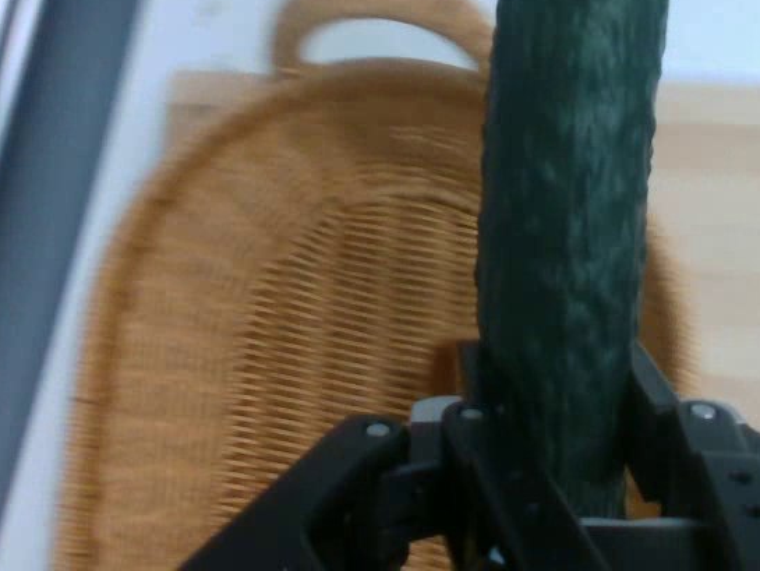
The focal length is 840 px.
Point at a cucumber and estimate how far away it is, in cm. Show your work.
Location: (572, 208)
Edge pixels: (484, 194), (645, 209)
Apparent size = √((645 - 484)² + (209 - 194)²) = 162 px
Actual size ≈ 2.9 cm
Distance = focal length · actual size / apparent size = 840 · 2.9 / 162 = 15.0 cm
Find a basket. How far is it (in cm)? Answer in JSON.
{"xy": [285, 360], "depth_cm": 42.5}
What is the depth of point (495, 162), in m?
0.154
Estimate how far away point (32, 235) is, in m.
0.635
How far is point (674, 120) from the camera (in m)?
0.416
